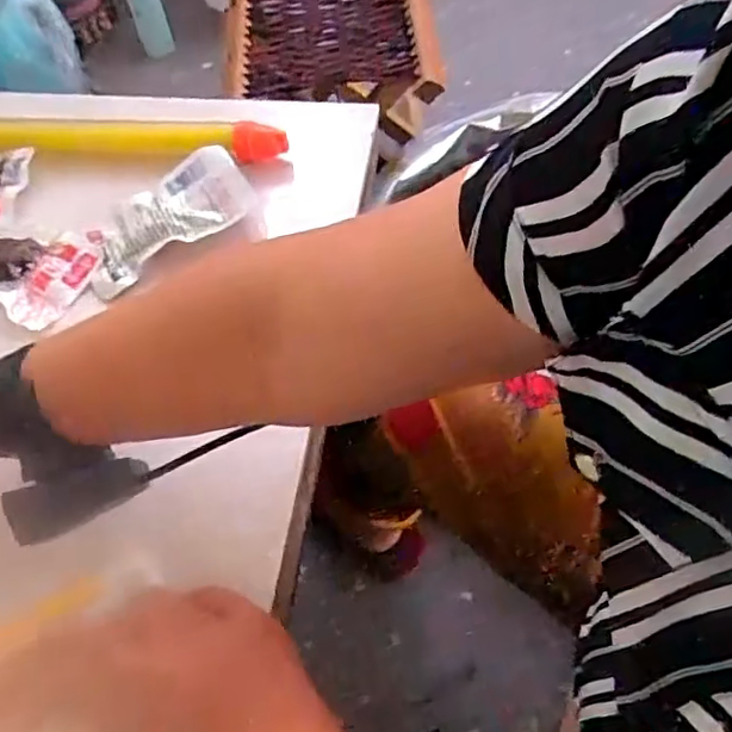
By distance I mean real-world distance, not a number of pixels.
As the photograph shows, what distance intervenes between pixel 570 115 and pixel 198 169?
38.4 cm

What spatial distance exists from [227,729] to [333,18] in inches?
36.55

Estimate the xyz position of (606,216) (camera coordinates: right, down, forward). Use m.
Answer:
(0.071, -0.044, 0.207)

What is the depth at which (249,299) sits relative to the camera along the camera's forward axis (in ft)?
1.016

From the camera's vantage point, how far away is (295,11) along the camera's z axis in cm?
98.3

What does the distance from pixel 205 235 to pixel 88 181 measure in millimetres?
133

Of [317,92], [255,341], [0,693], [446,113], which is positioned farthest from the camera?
[446,113]

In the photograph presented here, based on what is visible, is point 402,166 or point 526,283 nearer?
point 526,283

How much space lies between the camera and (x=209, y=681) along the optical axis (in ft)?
1.068

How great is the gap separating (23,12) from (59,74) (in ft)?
0.341

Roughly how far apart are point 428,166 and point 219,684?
84.0 centimetres

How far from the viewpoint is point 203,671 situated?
32.8cm

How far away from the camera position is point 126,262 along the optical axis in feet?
1.684

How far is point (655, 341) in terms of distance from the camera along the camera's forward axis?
219mm

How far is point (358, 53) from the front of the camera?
3.068ft

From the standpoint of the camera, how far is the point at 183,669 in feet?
1.073

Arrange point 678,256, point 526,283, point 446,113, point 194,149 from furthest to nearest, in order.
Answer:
point 446,113 → point 194,149 → point 526,283 → point 678,256

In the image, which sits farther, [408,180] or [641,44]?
[408,180]

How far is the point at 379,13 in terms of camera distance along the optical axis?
0.974 m

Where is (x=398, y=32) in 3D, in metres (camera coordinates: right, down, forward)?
(0.045, -0.458, 0.957)

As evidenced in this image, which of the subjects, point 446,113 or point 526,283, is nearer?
point 526,283

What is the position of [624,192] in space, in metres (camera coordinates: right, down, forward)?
(0.074, -0.050, 0.200)

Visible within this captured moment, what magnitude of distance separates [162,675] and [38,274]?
12.57 inches
